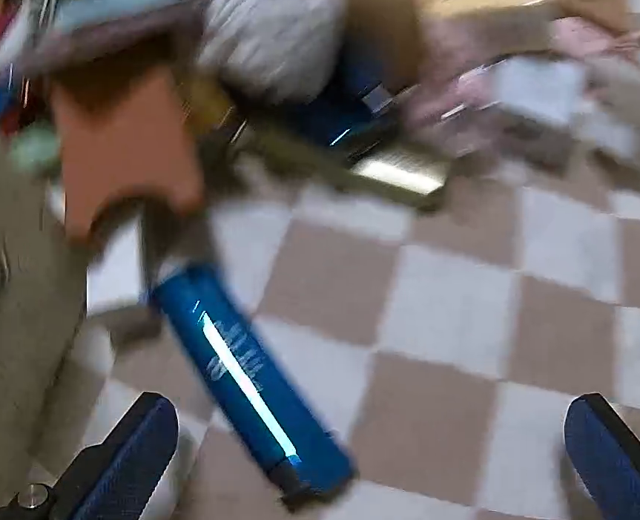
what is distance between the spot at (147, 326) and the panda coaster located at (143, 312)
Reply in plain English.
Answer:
I'd need a view that shows the panda coaster, and this one doesn't.
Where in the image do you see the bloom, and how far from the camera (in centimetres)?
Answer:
I don't see any bloom in this image.
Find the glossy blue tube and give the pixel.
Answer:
(251, 379)
